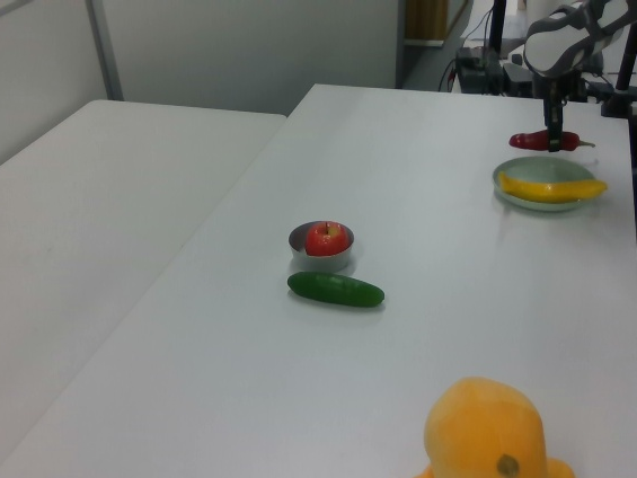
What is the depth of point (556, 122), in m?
1.357
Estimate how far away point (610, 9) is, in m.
1.054
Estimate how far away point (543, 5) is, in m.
1.240
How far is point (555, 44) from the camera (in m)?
1.155
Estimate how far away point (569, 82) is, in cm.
134.3
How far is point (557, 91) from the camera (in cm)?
134.6
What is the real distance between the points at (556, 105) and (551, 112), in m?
0.015
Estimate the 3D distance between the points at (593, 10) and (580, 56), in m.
0.111
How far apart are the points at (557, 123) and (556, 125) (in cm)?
0.5
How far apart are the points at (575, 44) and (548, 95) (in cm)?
23.1
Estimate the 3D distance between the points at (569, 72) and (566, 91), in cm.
3.6
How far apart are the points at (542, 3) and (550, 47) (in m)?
0.131
